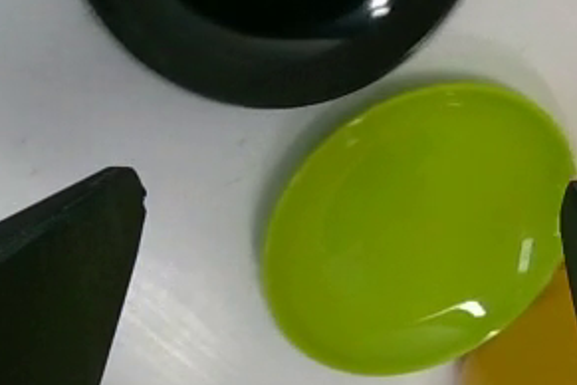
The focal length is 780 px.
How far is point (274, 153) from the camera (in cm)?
31.6
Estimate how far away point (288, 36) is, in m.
0.29
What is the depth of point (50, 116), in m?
0.28
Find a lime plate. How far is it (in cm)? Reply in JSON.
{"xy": [411, 243], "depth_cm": 35.4}
